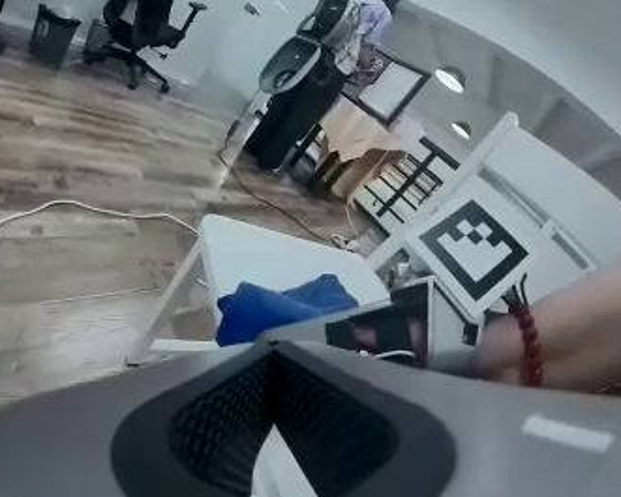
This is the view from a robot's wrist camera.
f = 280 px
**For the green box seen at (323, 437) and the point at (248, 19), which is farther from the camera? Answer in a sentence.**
No green box in view, so I can't say.

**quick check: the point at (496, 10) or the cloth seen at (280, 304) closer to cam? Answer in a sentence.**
That's the cloth seen at (280, 304).

